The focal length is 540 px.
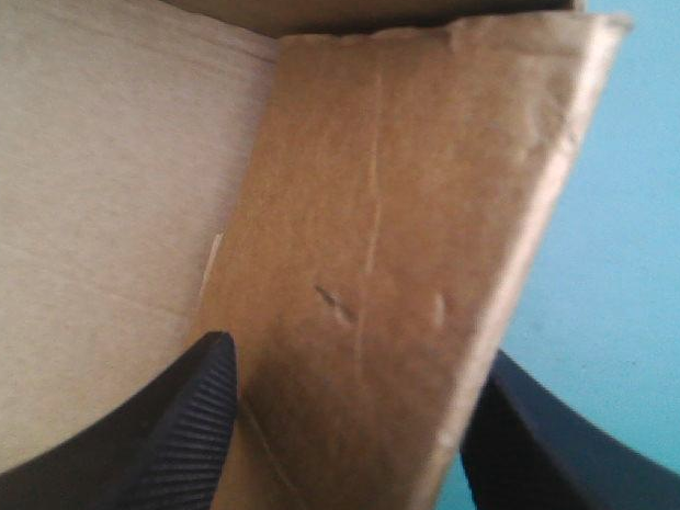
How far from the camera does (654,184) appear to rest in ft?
0.57

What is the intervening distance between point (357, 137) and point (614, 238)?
0.11 m

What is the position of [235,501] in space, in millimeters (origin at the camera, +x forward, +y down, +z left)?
(127, 56, 24)

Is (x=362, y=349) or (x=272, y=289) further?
(x=272, y=289)

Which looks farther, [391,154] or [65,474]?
[391,154]

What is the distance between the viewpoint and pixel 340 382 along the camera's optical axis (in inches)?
4.07

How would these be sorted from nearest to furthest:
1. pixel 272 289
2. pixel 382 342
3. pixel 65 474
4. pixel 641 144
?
pixel 65 474 < pixel 382 342 < pixel 272 289 < pixel 641 144

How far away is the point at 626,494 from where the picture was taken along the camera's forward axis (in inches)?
2.63

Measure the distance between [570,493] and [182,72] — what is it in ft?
0.51

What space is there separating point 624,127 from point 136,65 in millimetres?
157

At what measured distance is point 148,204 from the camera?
176 mm

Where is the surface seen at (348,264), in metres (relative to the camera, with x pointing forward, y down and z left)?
(0.109, 0.002, -0.002)

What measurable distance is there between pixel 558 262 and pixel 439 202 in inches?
4.03

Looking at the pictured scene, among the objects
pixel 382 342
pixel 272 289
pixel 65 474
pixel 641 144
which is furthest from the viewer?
pixel 641 144

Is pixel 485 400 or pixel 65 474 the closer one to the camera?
pixel 65 474

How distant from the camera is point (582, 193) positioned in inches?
6.92

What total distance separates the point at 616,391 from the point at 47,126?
0.20 m

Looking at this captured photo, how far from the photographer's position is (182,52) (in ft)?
0.56

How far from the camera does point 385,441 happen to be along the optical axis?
0.09 metres

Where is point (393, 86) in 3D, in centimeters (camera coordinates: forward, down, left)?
(10.9, -3.4, -1.1)

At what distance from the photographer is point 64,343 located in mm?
182

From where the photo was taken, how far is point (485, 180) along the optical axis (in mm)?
86

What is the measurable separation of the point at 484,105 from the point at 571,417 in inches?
2.04
